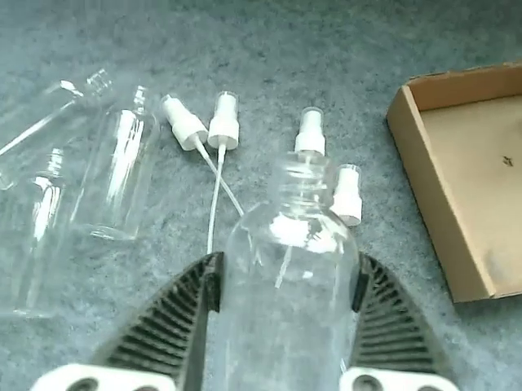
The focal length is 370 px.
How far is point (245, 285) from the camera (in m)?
0.11
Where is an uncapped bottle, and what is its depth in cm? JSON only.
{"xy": [285, 229], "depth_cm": 10.7}
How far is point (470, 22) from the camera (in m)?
0.33
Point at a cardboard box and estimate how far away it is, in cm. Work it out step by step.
Location: (420, 163)
Edges: (454, 72), (454, 302)
Size in pixels = 302 - 72 = 230 px
Actual size: about 16.2 cm
Distance = focal length * actual size / size in pixels = 370 * 16.2 / 230 = 26.1 cm
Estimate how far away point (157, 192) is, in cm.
27.0
